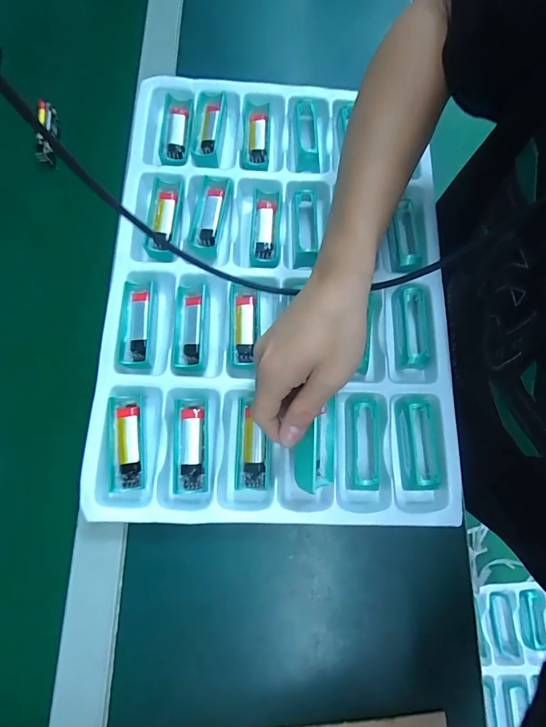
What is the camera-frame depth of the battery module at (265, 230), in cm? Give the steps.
Edges: (267, 199), (264, 261)
Physical size parallel to the image plane: about 6.4 cm
Apparent size = sqrt((267 - 264)^2 + (261 - 199)^2) = 62 px
Focal length: about 380 px
Distance = focal length * physical size / apparent size = 380 * 6.4 / 62 = 39.2 cm
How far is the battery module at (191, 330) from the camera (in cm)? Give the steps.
Edges: (193, 295), (190, 365)
Physical size parallel to the image plane: about 6.5 cm
Apparent size = sqrt((193 - 190)^2 + (365 - 295)^2) = 70 px
Distance = focal length * physical size / apparent size = 380 * 6.5 / 70 = 35.3 cm
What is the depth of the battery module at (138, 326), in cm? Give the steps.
Edges: (140, 290), (138, 362)
Physical size parallel to the image plane: about 6.7 cm
Apparent size = sqrt((140 - 138)^2 + (362 - 290)^2) = 72 px
Distance = focal length * physical size / apparent size = 380 * 6.7 / 72 = 35.4 cm
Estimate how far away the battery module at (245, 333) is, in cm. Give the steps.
Edges: (245, 294), (245, 364)
Physical size parallel to the image plane: about 6.6 cm
Apparent size = 364 - 294 = 70 px
Distance = focal length * physical size / apparent size = 380 * 6.6 / 70 = 35.8 cm
